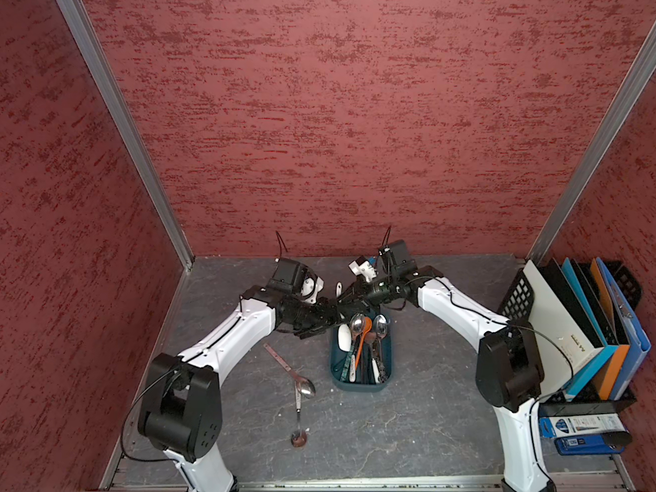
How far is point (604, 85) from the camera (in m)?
0.84
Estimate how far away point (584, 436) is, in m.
0.84
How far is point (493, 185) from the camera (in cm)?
104.6
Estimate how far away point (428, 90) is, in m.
0.84
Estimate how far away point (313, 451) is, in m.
0.84
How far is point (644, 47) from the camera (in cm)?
77.5
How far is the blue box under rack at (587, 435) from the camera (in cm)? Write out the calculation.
Endpoints: (586, 415), (588, 455)
Actual size ~ 9.0 cm
Size in pixels = sqrt((588 - 586)**2 + (455 - 415)**2) = 40 px
Focal length ~ 360 px
Distance = focal length * actual size / size in pixels = 360 * 9.0 / 40 = 81.0 cm
